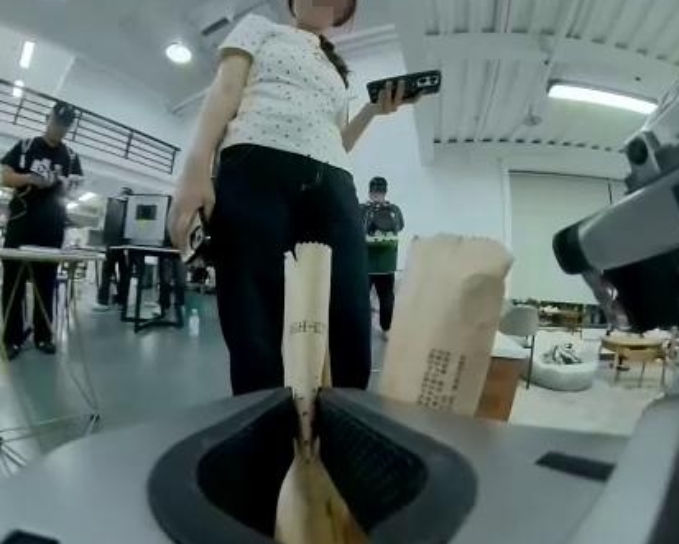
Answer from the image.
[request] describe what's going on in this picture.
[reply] a gripper holds a thin brown paper packet next to a bigger paper bag, while a person in a dotted white top stands in front holding a phone in a large white room with other people in the background.
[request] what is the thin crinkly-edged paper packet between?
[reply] the two black gripper jaws
[request] Work out how far the spot at [122, 383] is from the camera's viewpoint. In m, please. Leave out the unit.
[reply] 0.92
[request] Which one is more distant from the lens: the brown paper wrapper seen at [304, 324] or the spot at [475, 137]?
[reply] spot at [475, 137]
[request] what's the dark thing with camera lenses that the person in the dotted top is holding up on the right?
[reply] a smartphone
[request] Estimate depth: the spot at [531, 276]. In m, please. Leave out the unit.
[reply] 3.09
